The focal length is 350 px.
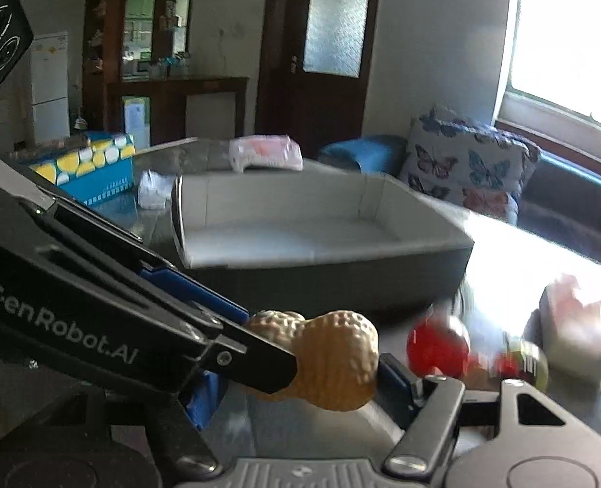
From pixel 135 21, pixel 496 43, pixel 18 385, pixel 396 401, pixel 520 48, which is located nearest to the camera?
pixel 396 401

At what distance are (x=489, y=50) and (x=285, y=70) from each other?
153.1cm

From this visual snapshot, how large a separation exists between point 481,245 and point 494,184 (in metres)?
1.191

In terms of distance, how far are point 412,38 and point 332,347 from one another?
2.173m

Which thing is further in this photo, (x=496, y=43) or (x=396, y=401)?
(x=496, y=43)

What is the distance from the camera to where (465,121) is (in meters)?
1.634

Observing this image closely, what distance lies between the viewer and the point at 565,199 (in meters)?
1.473

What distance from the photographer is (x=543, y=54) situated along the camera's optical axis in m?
1.911

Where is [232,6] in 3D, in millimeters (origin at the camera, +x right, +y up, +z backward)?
(-532, 1888, -2331)

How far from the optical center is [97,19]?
10.850 feet

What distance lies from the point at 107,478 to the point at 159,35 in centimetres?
382.7

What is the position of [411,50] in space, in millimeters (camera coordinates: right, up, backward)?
(647, 1148, -1810)

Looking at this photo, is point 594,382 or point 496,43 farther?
point 496,43

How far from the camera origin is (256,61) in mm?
2417

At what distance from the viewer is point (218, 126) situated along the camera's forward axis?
2.783 meters

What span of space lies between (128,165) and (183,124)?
2753mm

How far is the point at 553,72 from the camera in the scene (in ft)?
6.289

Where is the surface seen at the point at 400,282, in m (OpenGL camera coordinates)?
(0.092, -0.035, -0.316)

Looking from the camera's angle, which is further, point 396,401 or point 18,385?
point 18,385

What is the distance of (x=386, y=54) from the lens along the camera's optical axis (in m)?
1.900

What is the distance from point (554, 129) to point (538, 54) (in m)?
0.624

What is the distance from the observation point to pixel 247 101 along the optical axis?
257.8 cm

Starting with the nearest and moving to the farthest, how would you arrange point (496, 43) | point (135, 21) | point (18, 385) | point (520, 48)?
point (18, 385)
point (496, 43)
point (520, 48)
point (135, 21)
